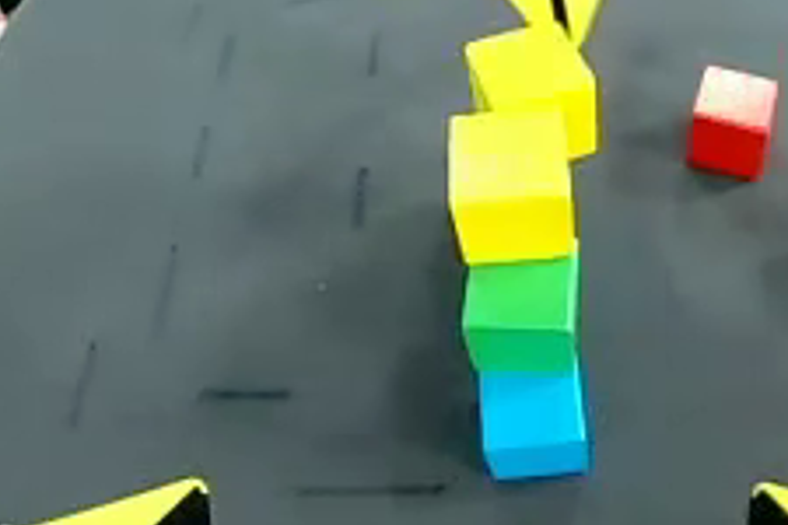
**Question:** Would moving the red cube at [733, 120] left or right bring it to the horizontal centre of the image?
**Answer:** left

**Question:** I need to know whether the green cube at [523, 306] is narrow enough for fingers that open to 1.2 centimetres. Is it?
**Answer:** no

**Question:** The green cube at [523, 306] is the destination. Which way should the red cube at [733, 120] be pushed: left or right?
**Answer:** left

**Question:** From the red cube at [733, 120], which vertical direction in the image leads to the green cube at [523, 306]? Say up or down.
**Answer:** down

